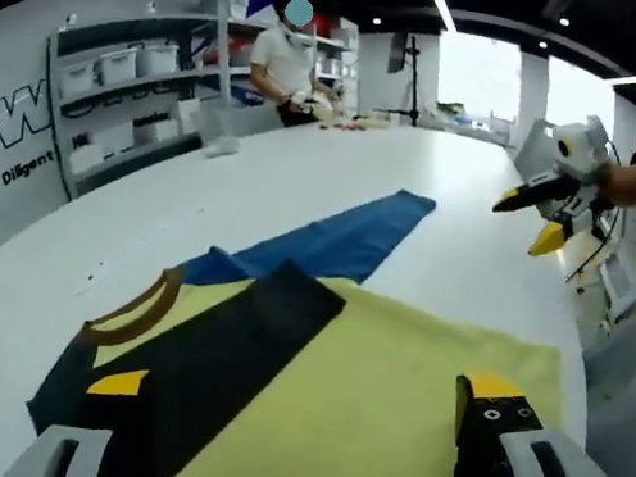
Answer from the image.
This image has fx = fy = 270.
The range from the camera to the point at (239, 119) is 1.255 m.
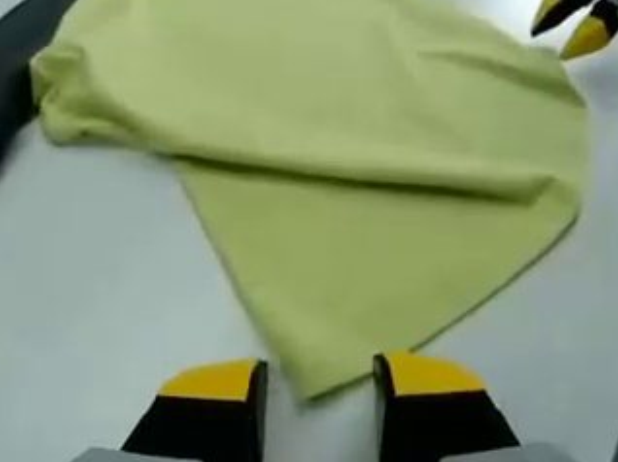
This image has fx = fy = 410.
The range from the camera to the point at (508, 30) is 0.320 m.
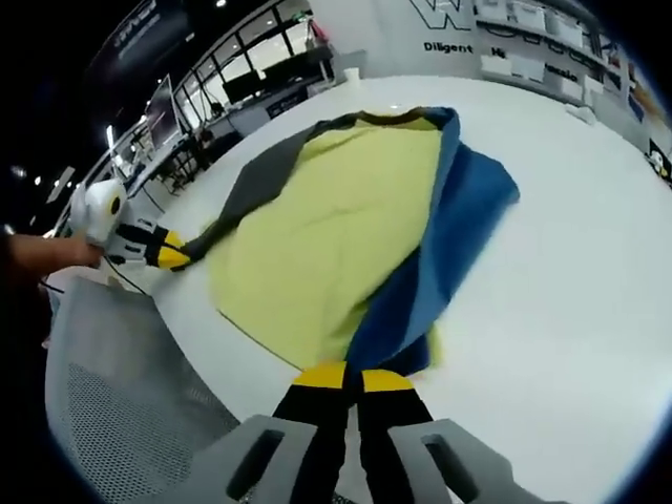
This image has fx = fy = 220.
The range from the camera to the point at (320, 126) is 0.338 m.
